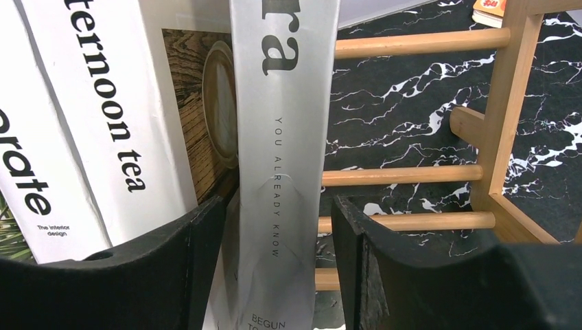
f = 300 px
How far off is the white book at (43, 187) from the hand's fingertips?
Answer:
98 mm
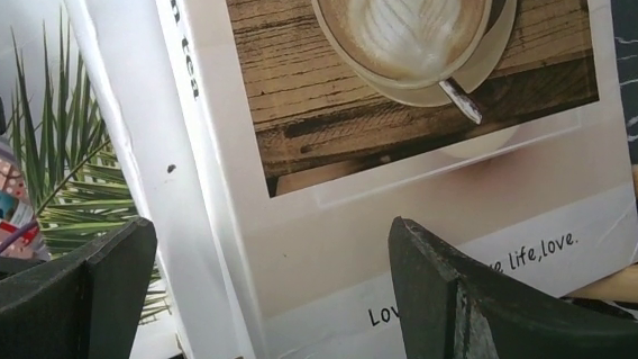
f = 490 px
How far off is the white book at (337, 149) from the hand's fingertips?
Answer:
32 mm
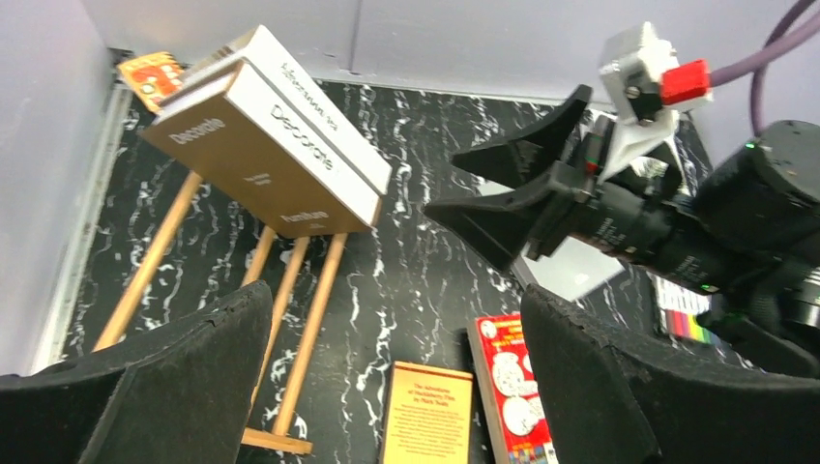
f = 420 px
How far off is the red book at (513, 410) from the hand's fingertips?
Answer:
444 mm
